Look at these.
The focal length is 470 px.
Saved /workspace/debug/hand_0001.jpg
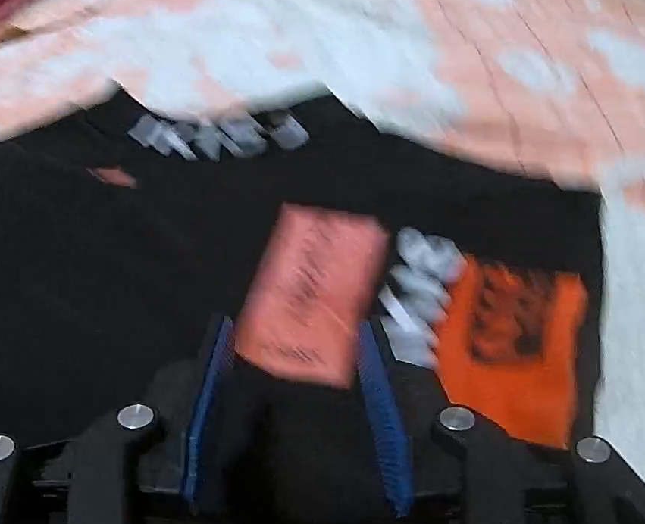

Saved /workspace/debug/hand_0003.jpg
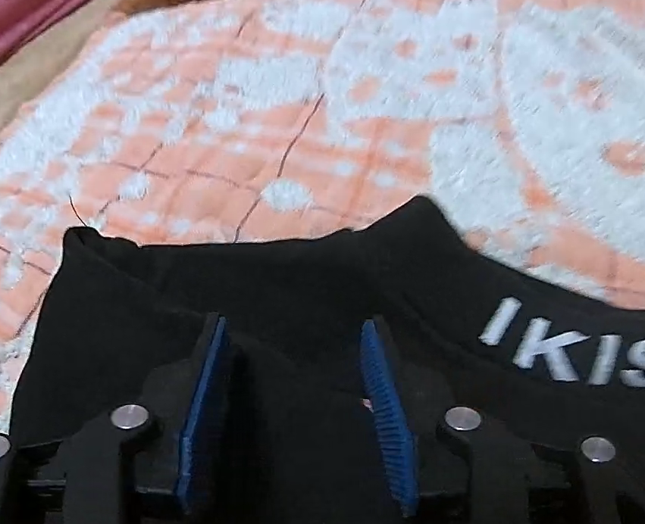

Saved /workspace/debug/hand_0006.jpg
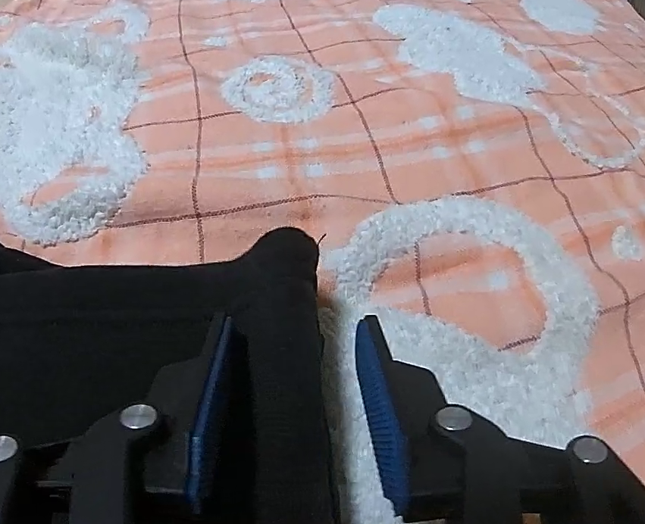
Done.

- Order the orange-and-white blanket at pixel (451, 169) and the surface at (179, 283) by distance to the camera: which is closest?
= surface at (179, 283)
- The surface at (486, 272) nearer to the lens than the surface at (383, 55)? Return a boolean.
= true
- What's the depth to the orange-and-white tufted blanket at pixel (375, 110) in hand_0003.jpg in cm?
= 23.1
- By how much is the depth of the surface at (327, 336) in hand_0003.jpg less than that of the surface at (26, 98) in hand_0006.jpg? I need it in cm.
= 8.3
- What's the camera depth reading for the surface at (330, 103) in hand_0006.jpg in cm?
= 22.8
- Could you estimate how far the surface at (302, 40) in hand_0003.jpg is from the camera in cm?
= 27.7
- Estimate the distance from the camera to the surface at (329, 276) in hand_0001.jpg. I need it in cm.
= 17.7
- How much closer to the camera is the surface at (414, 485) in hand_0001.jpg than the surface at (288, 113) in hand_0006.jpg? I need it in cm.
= 15.5
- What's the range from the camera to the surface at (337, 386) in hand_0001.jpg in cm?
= 15.1
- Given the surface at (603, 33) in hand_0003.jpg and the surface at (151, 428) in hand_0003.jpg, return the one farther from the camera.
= surface at (603, 33) in hand_0003.jpg
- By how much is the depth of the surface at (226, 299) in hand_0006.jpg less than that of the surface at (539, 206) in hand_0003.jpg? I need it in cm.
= 5.4
